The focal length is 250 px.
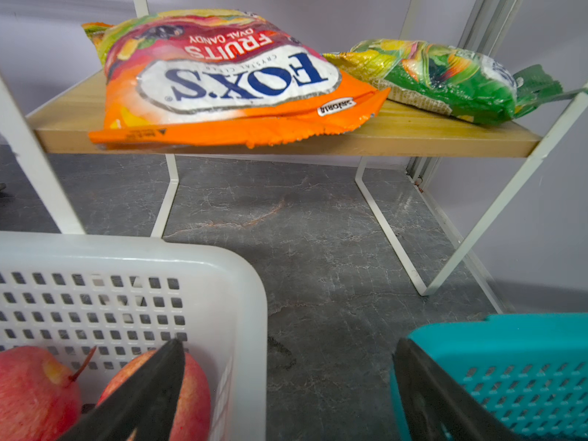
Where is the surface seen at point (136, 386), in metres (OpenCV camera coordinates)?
(-0.044, 0.043, 0.069)

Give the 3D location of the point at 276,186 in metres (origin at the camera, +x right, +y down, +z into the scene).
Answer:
(-0.026, -0.049, 0.377)

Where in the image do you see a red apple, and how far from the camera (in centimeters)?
[8, 389], 12.2 centimeters

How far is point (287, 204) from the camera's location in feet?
1.146

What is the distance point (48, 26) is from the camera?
0.325 meters

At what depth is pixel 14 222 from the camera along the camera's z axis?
0.279 m

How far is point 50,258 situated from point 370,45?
0.261 metres

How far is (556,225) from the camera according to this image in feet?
0.878

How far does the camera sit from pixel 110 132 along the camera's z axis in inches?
2.97

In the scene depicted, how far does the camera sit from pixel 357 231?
1.066ft

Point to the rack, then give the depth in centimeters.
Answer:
[14, 126], 10.1 centimeters

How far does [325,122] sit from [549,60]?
0.331 metres

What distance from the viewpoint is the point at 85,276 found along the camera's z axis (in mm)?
137

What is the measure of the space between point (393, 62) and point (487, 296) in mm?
249

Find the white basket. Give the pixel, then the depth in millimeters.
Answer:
[123, 251], 137 millimeters

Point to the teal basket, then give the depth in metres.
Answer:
(543,324), 0.128 metres

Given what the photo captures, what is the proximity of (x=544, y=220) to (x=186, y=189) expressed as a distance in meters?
0.436

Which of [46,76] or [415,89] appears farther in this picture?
[46,76]

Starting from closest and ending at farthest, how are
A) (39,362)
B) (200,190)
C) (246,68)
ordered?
(246,68) → (39,362) → (200,190)

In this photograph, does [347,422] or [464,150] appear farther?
[347,422]

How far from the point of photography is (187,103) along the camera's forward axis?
0.093 meters
